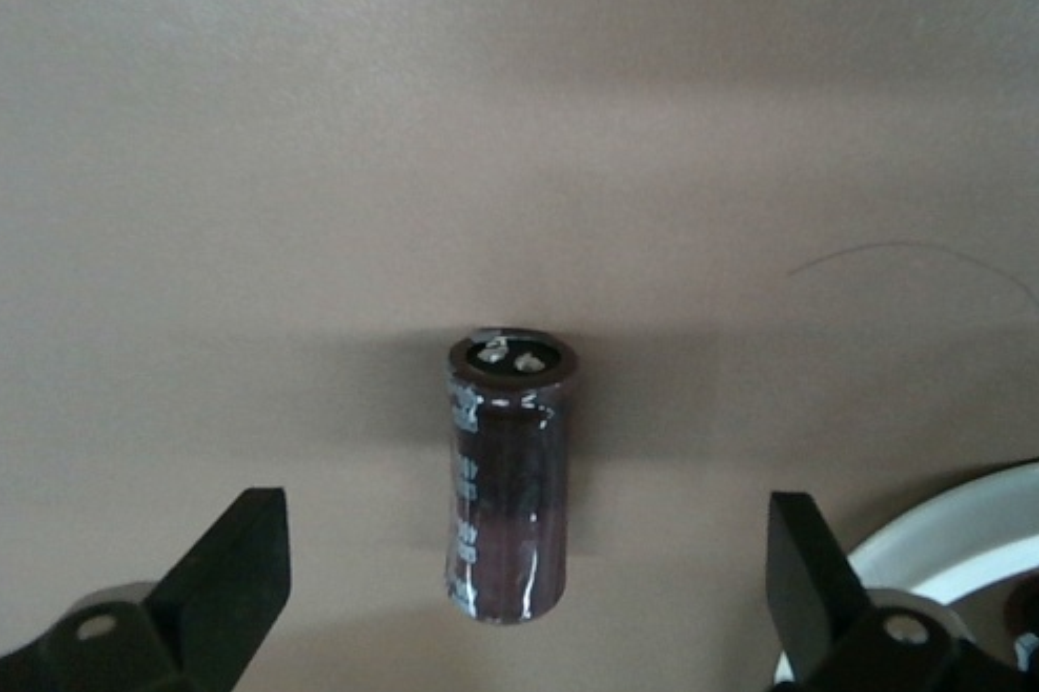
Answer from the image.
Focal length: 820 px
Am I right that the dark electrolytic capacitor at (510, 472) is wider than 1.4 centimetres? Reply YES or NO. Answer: YES.
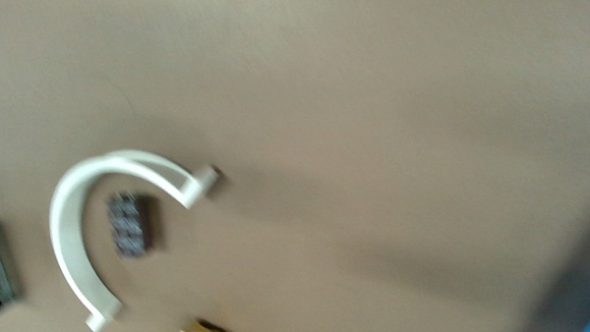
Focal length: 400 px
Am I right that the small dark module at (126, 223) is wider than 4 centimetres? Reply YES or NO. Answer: NO.
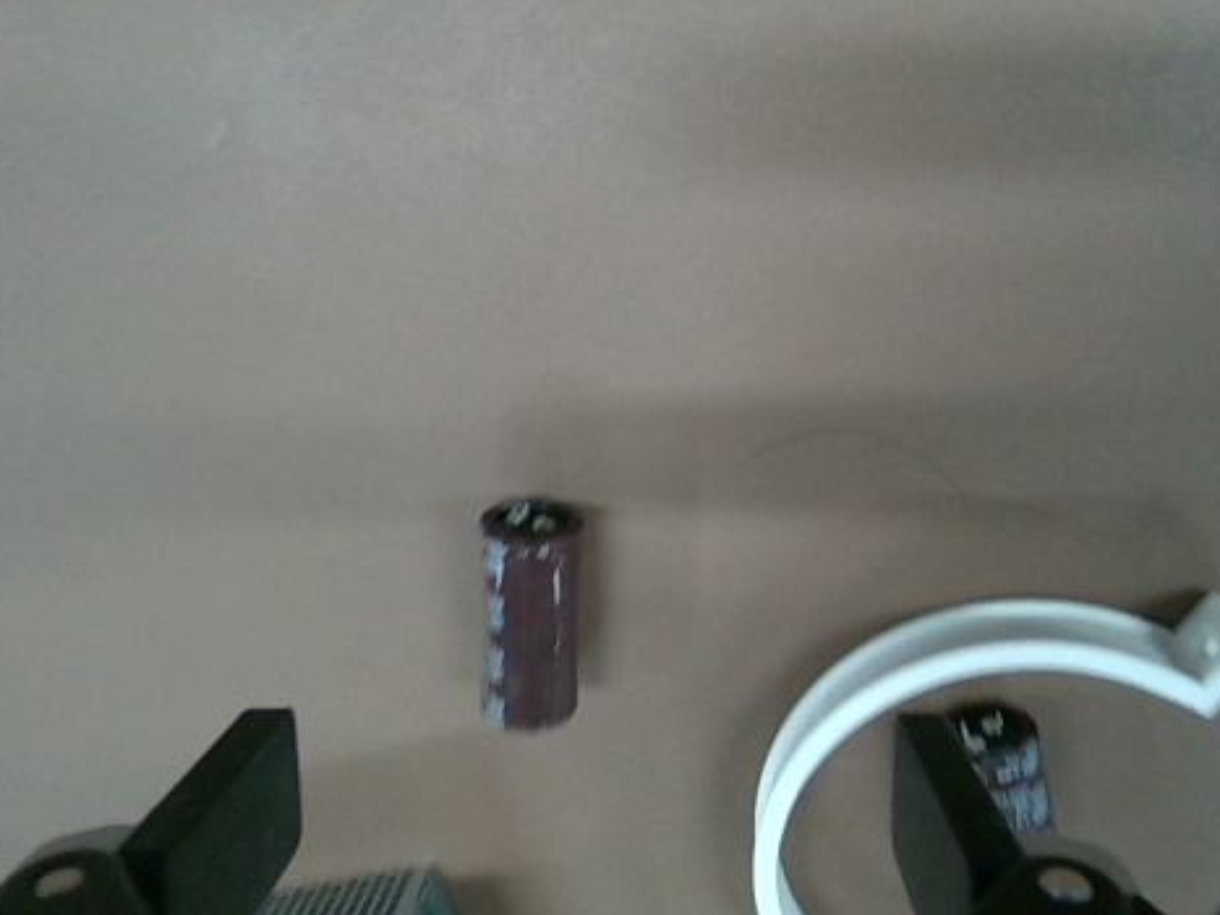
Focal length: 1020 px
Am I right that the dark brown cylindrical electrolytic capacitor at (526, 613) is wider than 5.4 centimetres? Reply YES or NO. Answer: NO.
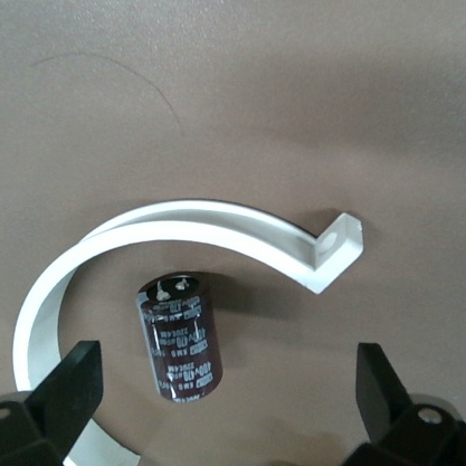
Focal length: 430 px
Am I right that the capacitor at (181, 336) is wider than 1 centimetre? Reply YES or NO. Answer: YES.
